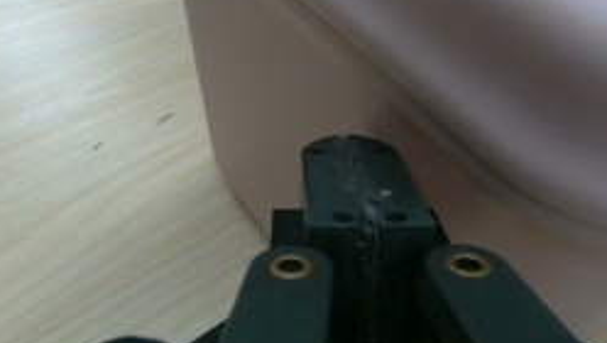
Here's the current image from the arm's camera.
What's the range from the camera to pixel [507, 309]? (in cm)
6 cm.
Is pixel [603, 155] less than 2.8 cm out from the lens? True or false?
False.
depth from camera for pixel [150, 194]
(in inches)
9 in.
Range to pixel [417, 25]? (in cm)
8 cm.
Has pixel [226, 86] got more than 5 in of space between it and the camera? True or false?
True.
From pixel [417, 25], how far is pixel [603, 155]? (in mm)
32 mm.
